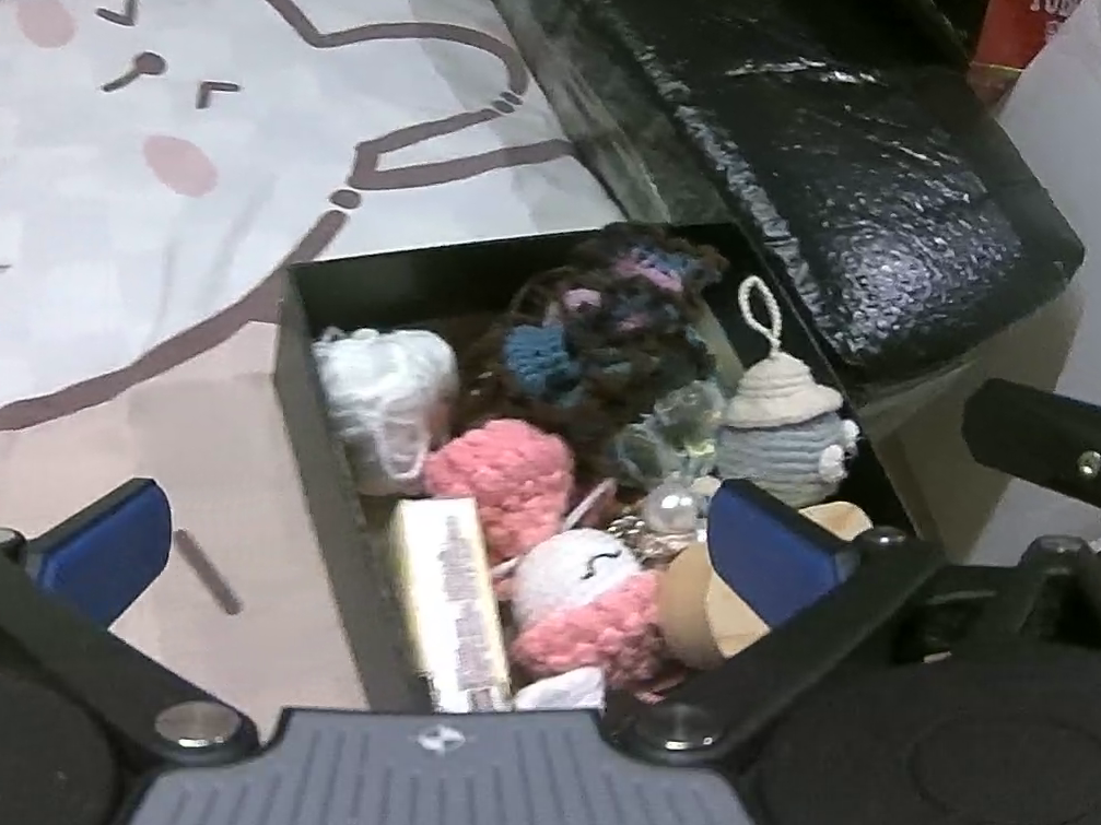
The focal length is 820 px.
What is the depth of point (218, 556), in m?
0.267
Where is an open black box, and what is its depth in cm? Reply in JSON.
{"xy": [296, 364], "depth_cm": 26.2}
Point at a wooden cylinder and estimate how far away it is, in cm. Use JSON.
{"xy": [704, 604], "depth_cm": 22.0}
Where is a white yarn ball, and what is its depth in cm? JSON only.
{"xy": [382, 375], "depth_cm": 25.9}
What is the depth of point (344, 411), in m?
0.254
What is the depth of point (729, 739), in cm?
5.8
